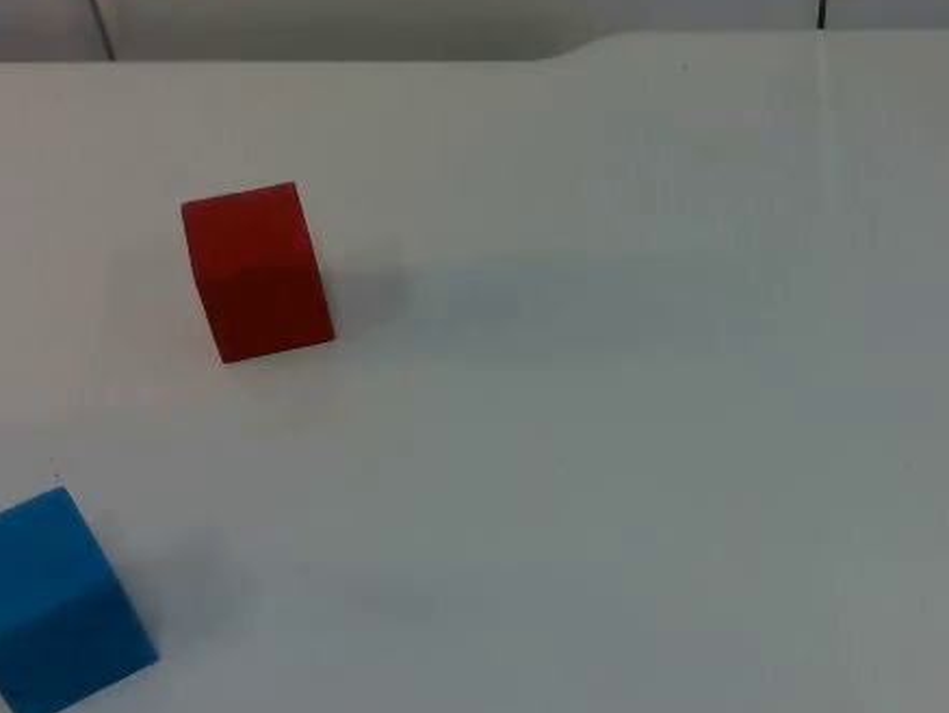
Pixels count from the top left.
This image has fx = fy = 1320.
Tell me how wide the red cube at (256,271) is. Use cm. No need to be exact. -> 5
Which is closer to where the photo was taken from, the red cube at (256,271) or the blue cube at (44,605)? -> blue cube
